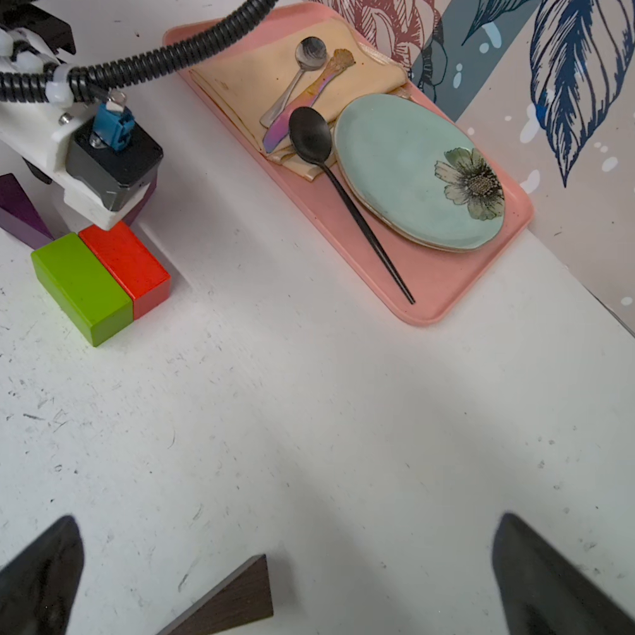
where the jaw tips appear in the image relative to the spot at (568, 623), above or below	above
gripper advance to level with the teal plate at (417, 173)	39.9 cm
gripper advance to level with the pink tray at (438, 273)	30.6 cm
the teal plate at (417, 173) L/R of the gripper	right
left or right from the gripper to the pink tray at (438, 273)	right
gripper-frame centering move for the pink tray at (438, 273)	13.6 cm right, then 7.5 cm down
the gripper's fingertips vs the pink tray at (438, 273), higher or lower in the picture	lower
